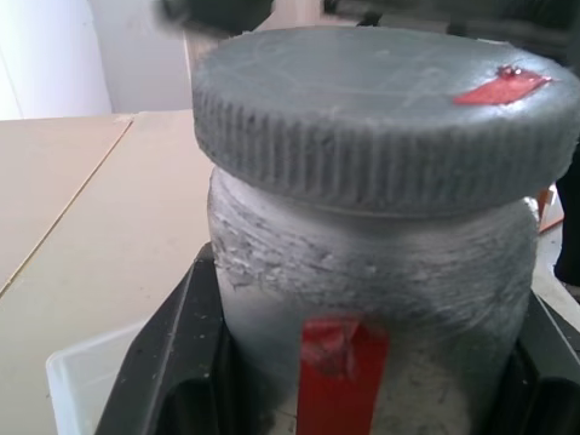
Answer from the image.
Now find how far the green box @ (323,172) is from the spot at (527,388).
not in this picture
